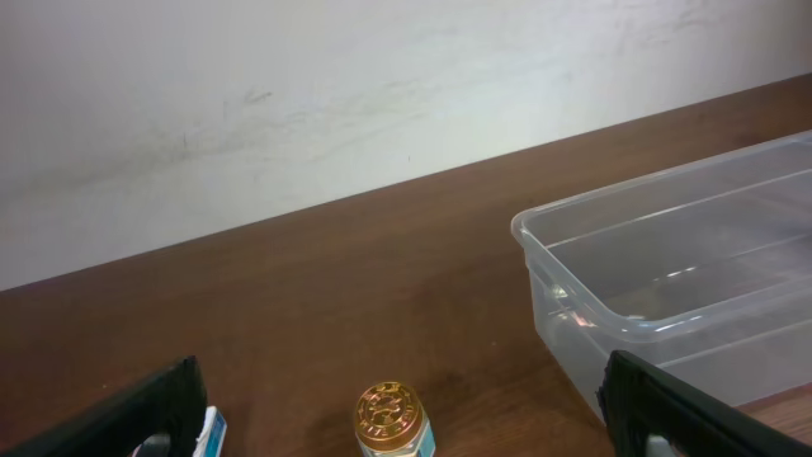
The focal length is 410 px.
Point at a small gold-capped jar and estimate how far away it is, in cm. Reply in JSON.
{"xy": [393, 427], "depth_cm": 21.8}
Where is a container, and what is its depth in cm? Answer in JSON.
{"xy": [669, 254], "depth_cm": 33.8}
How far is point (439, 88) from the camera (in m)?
0.587
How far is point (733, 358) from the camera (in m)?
0.226
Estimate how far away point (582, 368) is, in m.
0.265
